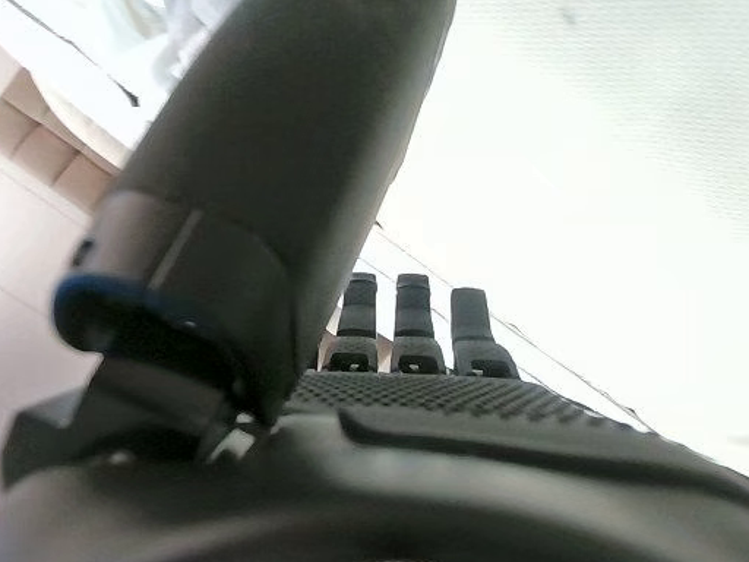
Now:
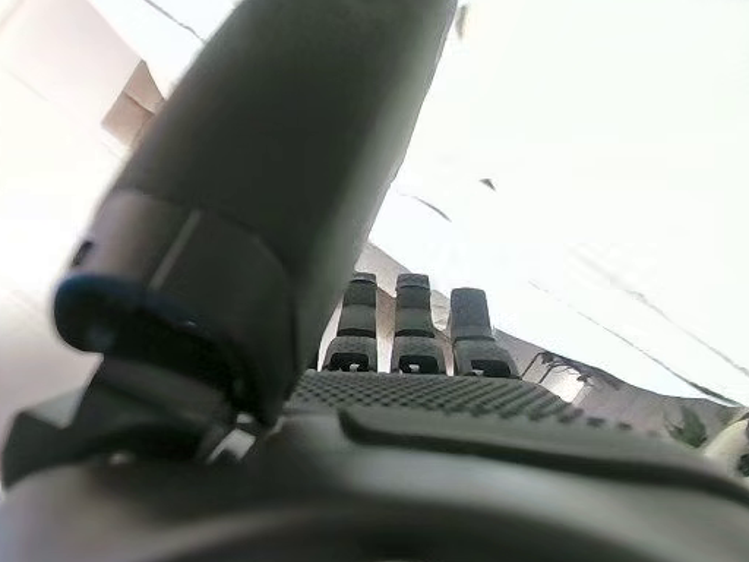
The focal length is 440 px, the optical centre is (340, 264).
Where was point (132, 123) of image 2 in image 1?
[13, 129]
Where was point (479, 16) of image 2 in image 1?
hidden
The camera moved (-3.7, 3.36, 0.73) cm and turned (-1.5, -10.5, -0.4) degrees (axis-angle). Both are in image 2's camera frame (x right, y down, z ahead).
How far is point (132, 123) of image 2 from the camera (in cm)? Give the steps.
In image 1: (13, 129)
Lens distortion: small
Without the rotation = (13, 129) rotated by (1.5, 10.5, 0.4) degrees = (123, 130)
Parallax in x = 123 − 132 = -9 px, too small to triangulate
Estimated depth ≈ 170.9 cm
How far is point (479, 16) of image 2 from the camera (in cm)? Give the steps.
In image 1: hidden, so can't triangulate
Estimated depth ≈ 33.0 cm
